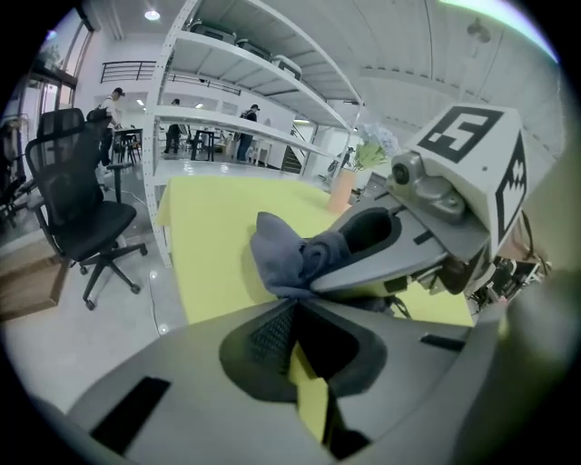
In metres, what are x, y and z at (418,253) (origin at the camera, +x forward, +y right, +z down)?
(0.066, 0.077, 0.014)

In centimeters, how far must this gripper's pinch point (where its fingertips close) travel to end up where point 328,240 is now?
5.1

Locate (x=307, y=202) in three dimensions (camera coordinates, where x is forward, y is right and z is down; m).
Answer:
(0.426, 0.046, -0.091)

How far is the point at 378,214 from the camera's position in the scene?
0.11 m

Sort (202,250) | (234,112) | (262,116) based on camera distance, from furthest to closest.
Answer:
(234,112)
(262,116)
(202,250)

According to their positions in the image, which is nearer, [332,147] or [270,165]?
[270,165]

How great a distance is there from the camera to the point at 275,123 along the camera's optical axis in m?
3.62

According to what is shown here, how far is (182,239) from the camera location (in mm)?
154

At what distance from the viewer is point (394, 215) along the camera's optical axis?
0.10 meters

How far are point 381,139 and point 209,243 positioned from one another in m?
0.44

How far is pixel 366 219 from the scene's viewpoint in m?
0.12

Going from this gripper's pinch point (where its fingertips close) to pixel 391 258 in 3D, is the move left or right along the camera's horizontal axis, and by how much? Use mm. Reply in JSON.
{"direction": "right", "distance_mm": 56}

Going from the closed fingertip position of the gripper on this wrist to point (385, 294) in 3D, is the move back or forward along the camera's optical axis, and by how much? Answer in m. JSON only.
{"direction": "back", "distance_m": 0.022}

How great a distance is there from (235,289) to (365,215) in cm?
14.4

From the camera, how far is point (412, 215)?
8.1cm

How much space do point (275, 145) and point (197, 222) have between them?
450.2cm

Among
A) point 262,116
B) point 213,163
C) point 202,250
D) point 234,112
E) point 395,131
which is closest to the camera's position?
point 202,250

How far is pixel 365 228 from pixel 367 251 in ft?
0.12

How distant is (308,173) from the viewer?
2143 millimetres

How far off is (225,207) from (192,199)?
0.08 m

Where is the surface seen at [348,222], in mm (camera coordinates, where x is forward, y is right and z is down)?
(127, 54, -9)

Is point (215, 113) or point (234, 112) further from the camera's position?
point (234, 112)

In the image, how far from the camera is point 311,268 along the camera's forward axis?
117 mm

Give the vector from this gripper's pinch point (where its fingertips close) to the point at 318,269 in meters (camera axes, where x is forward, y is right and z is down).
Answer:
(0.000, 0.013, -0.022)

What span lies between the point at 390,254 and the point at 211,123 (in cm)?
117.0

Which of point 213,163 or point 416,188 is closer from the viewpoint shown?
point 416,188

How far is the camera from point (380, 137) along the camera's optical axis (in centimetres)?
28.0
